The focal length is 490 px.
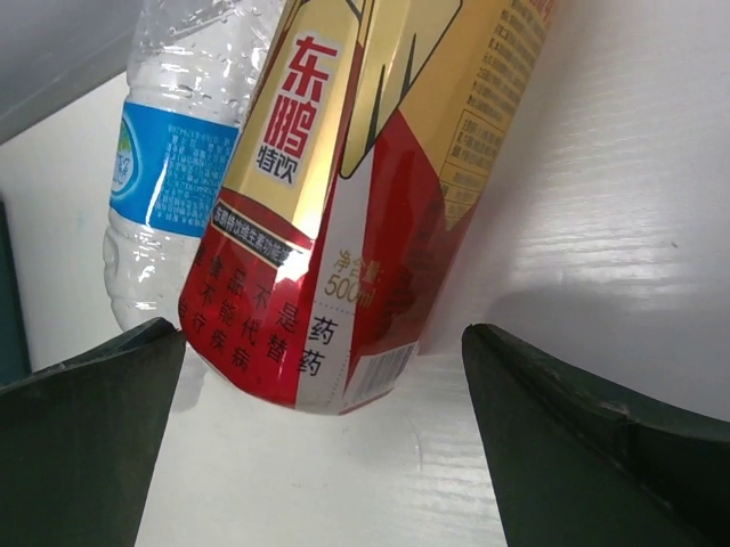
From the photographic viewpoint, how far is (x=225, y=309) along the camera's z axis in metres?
0.124

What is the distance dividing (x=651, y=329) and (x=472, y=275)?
0.051 metres

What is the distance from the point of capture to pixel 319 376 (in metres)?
0.118

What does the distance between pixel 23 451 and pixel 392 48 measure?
98mm

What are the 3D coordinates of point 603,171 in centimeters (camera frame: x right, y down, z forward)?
(6.6, -2.8, 14.0)

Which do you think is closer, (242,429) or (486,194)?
(486,194)

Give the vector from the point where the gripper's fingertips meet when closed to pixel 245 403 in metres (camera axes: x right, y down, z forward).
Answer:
(-0.041, 0.042, 0.071)

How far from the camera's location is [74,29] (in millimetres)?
290

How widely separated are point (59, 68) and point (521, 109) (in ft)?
1.061

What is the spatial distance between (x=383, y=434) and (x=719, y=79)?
0.474 ft

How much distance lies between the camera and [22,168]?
0.344 meters

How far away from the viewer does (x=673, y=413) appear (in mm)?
84

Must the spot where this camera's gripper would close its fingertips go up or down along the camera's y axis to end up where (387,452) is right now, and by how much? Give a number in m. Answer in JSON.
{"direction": "down", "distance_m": 0.048}

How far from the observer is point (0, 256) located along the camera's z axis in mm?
347

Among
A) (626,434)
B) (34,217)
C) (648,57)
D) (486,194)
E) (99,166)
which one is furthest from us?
(34,217)

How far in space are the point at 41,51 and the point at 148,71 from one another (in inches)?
8.72

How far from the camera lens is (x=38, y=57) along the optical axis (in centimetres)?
31.8

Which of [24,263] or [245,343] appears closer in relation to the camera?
[245,343]

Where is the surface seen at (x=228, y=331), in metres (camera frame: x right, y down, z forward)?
(-0.035, 0.015, 0.123)

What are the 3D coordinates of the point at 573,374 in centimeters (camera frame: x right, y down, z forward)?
(4.2, 2.0, 10.3)

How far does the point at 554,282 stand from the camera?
0.486 feet

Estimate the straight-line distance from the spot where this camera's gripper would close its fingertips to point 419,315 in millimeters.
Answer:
33

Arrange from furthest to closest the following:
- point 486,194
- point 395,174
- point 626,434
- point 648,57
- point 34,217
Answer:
1. point 34,217
2. point 486,194
3. point 648,57
4. point 395,174
5. point 626,434

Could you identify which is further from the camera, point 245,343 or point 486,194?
point 486,194

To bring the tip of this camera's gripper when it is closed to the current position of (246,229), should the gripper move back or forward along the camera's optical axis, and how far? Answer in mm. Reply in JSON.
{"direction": "back", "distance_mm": 30}

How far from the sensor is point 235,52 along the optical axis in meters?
0.153
